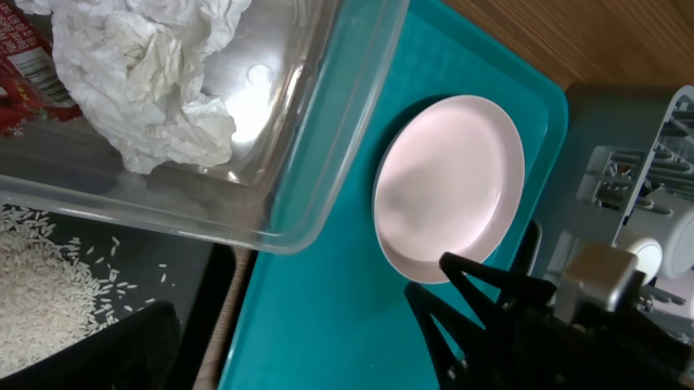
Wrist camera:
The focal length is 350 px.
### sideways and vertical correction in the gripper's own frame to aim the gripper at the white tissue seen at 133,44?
10.6 centimetres to the left, then 6.3 centimetres up

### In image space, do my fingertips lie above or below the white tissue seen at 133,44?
below

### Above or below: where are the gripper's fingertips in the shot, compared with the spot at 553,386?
above

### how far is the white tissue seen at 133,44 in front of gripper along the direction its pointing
11.8 centimetres

